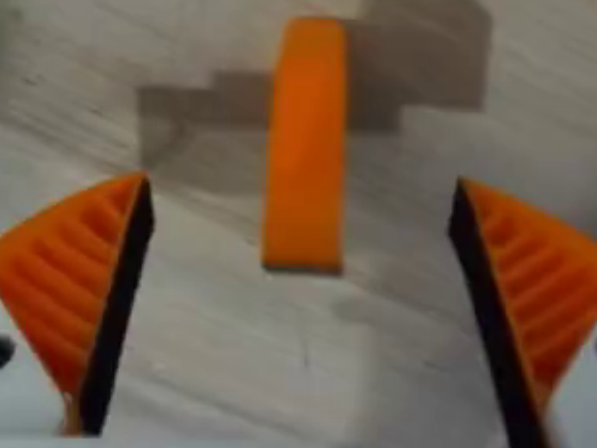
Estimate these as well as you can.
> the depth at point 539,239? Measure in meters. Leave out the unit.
0.159
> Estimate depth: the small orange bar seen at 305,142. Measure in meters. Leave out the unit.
0.182
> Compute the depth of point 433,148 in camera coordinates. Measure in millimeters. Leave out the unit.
257
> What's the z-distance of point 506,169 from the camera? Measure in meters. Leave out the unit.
0.260
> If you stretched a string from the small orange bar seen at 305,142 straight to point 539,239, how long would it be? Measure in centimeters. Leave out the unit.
6.2
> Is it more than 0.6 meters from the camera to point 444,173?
No.
